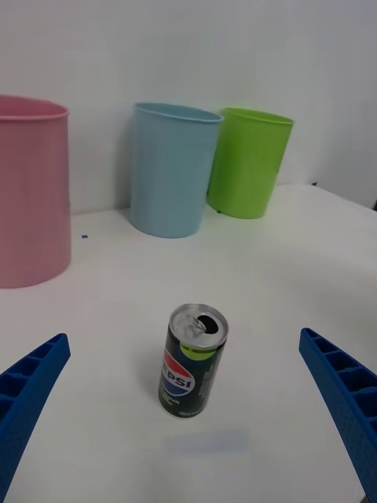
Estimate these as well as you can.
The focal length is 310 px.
**Question:** What's the distance from my viewpoint to the light blue bin at (171, 169)? Round it. Don't use digits.
**Answer:** fifty-four centimetres

**Question:** From where this photo was taken, how far away is the small dark aluminum can? Round it. Don't use digits.
**Answer:** twenty-six centimetres

**Question:** Would you say the lime green bin at (247, 162) or the pink bin at (31, 192) is farther from the camera?
**Answer:** the lime green bin

**Question:** The small dark aluminum can length? Round it. Don't use digits.
**Answer:** eleven centimetres

**Question:** Would a 3 centimetres slot accommodate the small dark aluminum can widthwise?
**Answer:** no

